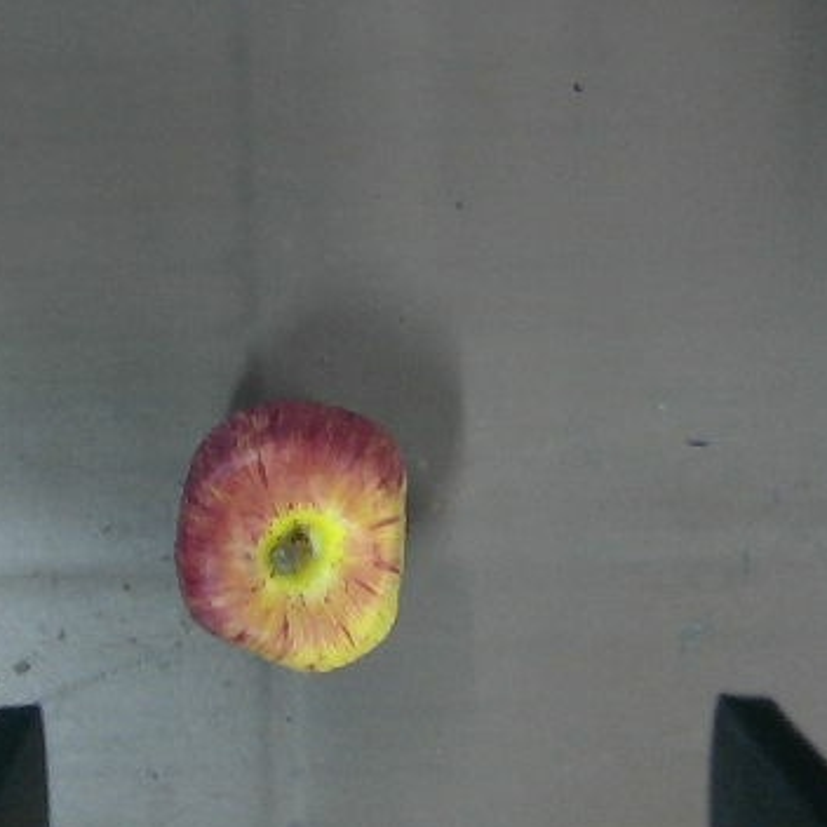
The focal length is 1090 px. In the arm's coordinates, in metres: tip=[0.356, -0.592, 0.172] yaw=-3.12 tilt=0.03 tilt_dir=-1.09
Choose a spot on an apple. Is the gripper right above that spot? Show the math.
Apple: at (294, 492)
Spot straight below the gripper: (348, 539)
Error right in the image: about -0.013 m
Error up in the image: about 0.011 m
Image right, in the arm's axes = (cos(yaw), sin(yaw)) = (cos(-3.12), sin(-3.12)) = (-1.000, -0.022)
Image up, in the arm's axes = (-sin(yaw), cos(yaw)) = (0.022, -1.000)
Move = error right * image right + error up * image up = -0.013 * (-1.000, -0.022) + 0.011 * (0.022, -1.000) = (0.013, -0.011) m
Target = tip + move = (0.356, -0.592) + (0.013, -0.011) = (0.369, -0.603) m
Distance to move = sqrt(0.013^2 + (-0.011)^2) = 0.017 m
Lined up (within 0.02 m)? 0.017 < 0.02, so yes
